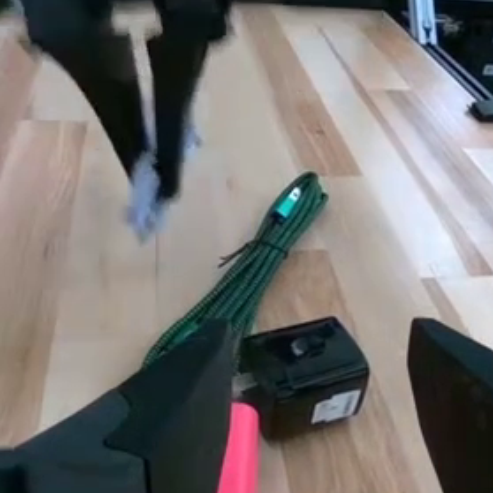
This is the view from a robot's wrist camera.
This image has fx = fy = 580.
Estimate the small black charger block near (306,366)'s real width, not how big it looks in the image. 4.6 centimeters
Let me know the depth of the small black charger block near (306,366). 20.6 centimeters
